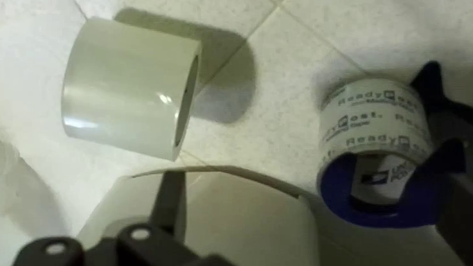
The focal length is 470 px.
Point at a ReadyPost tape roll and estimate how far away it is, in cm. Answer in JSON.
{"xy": [374, 132], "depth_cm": 19.8}
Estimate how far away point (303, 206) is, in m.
0.29
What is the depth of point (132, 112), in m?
0.20
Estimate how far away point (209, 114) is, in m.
0.26
